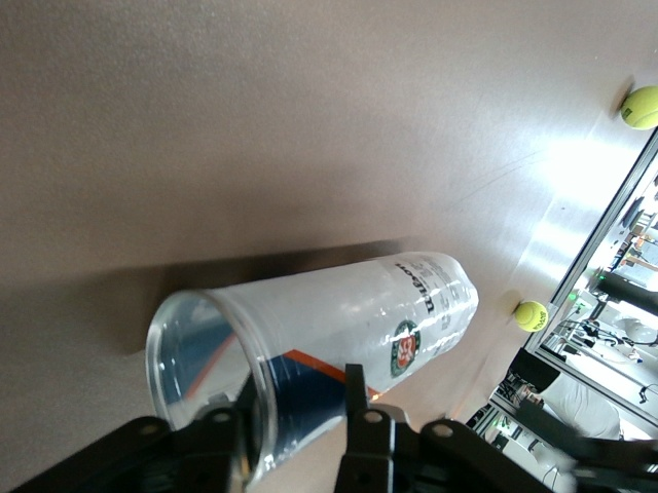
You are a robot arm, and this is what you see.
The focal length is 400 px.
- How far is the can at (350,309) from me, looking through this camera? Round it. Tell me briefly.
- That's 7 inches.
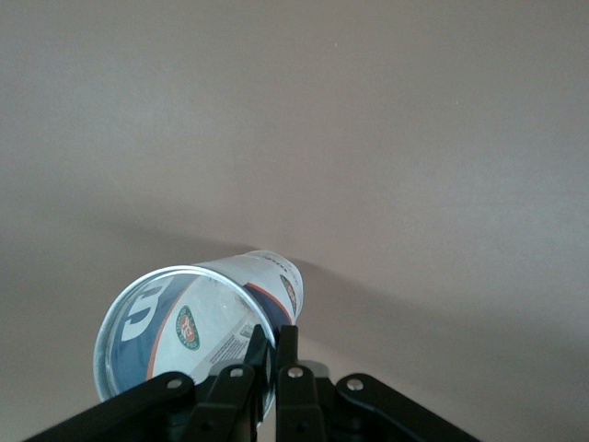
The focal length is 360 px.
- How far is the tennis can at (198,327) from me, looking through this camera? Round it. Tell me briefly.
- That's 9 inches.
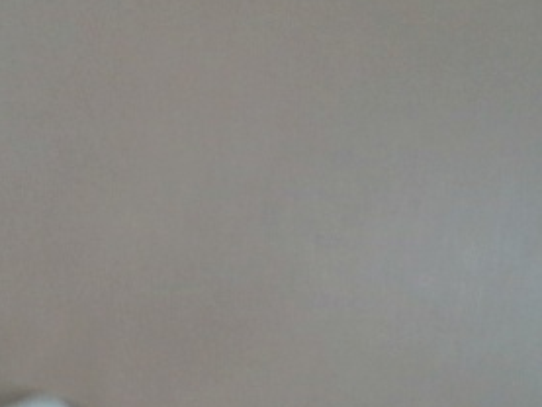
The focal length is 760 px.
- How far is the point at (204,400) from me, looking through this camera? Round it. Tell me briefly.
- That's 17 inches.
